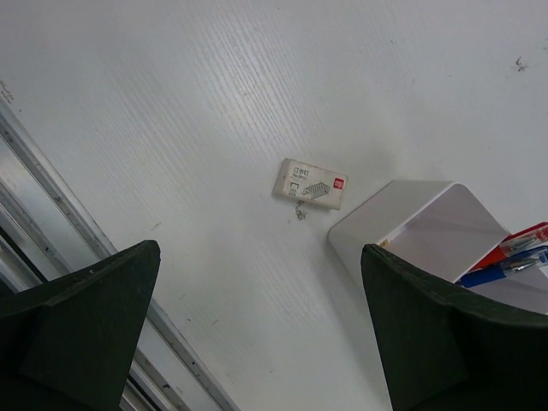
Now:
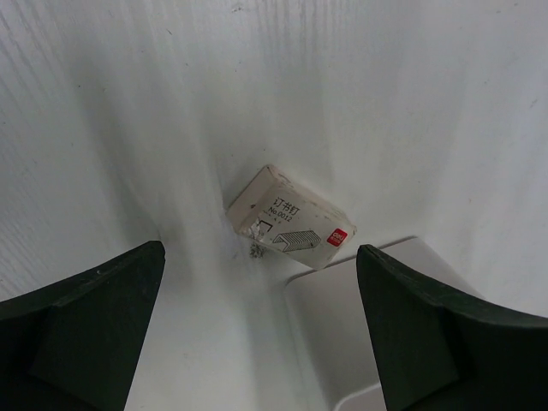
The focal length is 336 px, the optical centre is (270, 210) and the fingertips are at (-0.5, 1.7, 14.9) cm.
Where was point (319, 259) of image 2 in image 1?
[335, 200]
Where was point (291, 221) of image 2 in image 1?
[307, 179]
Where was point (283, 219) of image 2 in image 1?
[302, 179]
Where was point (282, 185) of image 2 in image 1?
[294, 160]
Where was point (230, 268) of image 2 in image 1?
[289, 231]
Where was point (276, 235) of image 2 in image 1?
[303, 189]
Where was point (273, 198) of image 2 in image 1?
[292, 168]
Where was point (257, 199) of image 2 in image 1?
[285, 173]
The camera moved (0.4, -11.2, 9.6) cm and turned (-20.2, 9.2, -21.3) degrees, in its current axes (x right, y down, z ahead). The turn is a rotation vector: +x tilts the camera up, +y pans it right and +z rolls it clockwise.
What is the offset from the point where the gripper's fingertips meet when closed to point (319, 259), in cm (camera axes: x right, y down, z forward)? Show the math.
In image 1: (335, 200)
Lens distortion: small
Corrected for the turn = (335, 200) rotated by (20.2, -9.2, 21.3) degrees = (305, 95)
Shift in y = 95 - 259 = -164 px
Pixels from centre = 95 - 210 = -115 px
Depth = (focal length * move down - pixels from centre * move ahead) / shift = (336 * (-11.2) - (-115) * 9.6) / (-164) = (-3763.2 - (-1104)) / (-164) = -2659.2 / (-164) = 16.2 cm
Right of the camera = (x - centre x) * depth / focal length = (319 - 270) * 16.2 / 336 = 2.4 cm
Down from the camera = (y - centre y) * depth / focal length = (259 - 210) * 16.2 / 336 = 2.4 cm
From the fingertips = (right, down, depth) - fingertips = (2.4, 2.4, 16.2) - (-0.5, 1.7, 14.9) = (2.9, 0.7, 1.3) cm
If I closed now, would that point be between the fingertips? maybe
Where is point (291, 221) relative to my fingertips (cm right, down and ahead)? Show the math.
In image 1: (307, 179)
Lens distortion: small
Corrected for the turn = (307, 179) rotated by (20.2, -9.2, 21.3) degrees = (287, 61)
Shift in y = 61 - 221 = -160 px
Pixels from centre = 61 - 210 = -149 px
Depth = (focal length * move down - pixels from centre * move ahead) / shift = (336 * (-11.2) - (-149) * 9.6) / (-160) = (-3763.2 - (-1430.4)) / (-160) = -2332.8 / (-160) = 14.6 cm
Right of the camera = (x - centre x) * depth / focal length = (291 - 270) * 14.6 / 336 = 0.9 cm
Down from the camera = (y - centre y) * depth / focal length = (221 - 210) * 14.6 / 336 = 0.5 cm
From the fingertips = (right, down, depth) - fingertips = (0.9, 0.5, 14.6) - (-0.5, 1.7, 14.9) = (1.4, -1.2, -0.3) cm
If I closed now, would that point be between the fingertips? maybe
